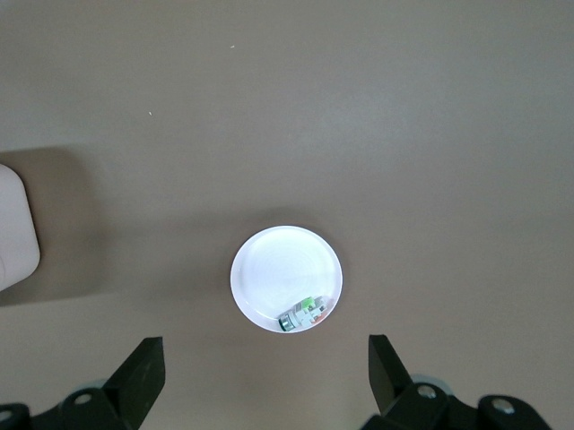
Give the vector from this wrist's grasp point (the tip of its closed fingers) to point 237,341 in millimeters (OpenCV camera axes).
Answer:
(-80, 161, 445)

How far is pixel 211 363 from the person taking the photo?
616 millimetres

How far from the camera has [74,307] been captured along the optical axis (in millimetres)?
604

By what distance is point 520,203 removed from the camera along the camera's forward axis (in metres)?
0.564

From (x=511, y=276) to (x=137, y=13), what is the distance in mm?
739

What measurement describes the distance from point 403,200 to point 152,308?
0.465 m

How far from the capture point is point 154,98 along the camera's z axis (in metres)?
0.548

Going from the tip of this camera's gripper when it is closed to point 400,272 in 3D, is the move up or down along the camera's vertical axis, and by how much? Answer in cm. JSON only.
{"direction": "down", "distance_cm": 3.6}

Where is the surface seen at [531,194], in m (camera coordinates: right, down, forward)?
(0.395, -0.035, 0.561)

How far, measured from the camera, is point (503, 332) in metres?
0.598

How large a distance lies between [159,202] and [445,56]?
0.510 meters

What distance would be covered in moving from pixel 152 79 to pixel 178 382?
52.3 cm

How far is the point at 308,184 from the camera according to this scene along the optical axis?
1.854ft

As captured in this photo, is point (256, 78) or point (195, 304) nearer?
point (256, 78)

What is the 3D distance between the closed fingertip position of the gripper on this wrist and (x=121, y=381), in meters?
0.067

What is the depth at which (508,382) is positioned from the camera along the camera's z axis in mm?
612

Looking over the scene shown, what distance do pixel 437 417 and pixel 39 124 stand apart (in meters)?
0.675

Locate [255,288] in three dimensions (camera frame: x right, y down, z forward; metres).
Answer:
(-0.058, 0.122, 0.591)

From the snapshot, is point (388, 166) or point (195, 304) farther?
point (195, 304)

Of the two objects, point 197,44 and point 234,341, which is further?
point 234,341

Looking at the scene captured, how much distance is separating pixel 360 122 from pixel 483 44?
219mm

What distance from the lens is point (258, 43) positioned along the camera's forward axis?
1.750 feet

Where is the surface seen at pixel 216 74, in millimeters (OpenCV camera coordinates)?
(-114, -222, 542)

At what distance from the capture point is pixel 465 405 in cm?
10.3

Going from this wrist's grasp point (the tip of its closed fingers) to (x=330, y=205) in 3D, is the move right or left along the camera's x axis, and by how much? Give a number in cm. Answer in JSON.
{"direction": "right", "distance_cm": 7.8}
